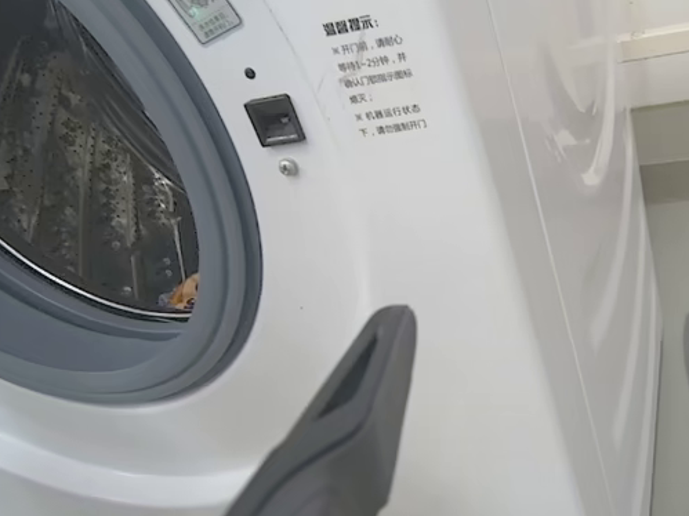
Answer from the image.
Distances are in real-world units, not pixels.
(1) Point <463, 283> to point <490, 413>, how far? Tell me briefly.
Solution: Around 3.2 in.
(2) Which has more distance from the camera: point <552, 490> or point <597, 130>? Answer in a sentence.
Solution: Point <597, 130>, it's more distant.
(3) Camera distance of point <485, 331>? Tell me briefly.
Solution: 12.3 in from the camera.
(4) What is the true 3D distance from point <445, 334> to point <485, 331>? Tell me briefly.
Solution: Estimated: 0.8 in.
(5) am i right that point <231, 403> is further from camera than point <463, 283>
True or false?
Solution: True
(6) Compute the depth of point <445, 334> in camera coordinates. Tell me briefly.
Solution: 12.7 in.
